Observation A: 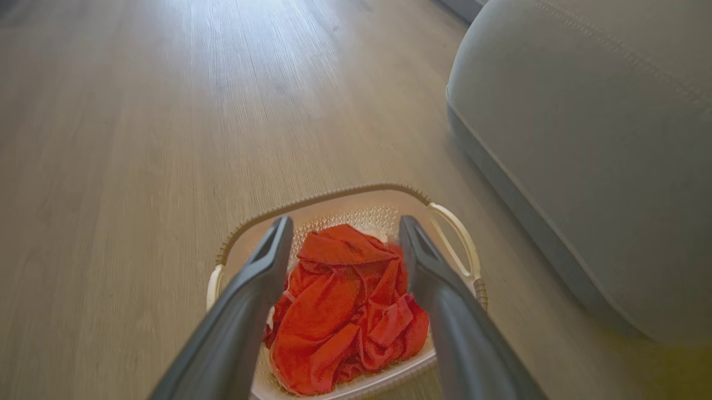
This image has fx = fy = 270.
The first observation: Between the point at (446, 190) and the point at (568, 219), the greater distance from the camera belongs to the point at (446, 190).
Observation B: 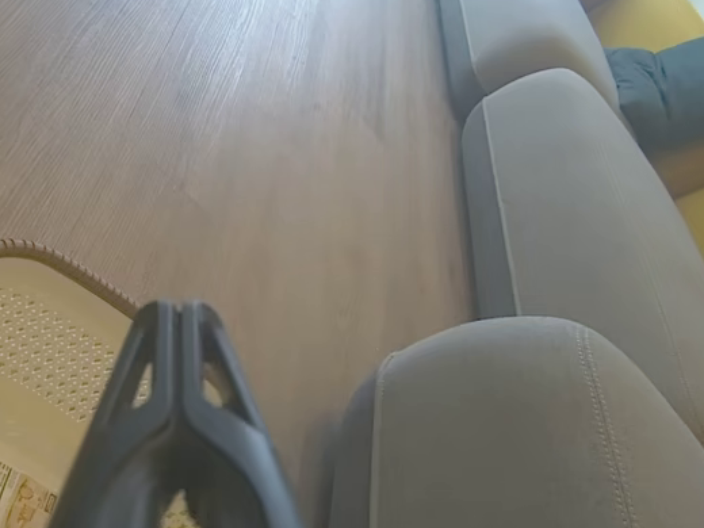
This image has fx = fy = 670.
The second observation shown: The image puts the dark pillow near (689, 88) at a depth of 205.6 cm.
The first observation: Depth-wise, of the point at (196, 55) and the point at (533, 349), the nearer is the point at (533, 349).
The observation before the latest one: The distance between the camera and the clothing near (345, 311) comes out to 37.2 cm.
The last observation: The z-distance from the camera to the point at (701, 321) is 127.9 cm.
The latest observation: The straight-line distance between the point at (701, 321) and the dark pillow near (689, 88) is 102.7 cm.
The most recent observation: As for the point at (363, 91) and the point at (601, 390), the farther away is the point at (363, 91).
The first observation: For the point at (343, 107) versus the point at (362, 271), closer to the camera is the point at (362, 271).
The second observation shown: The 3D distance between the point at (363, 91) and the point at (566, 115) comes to 45.3 cm.
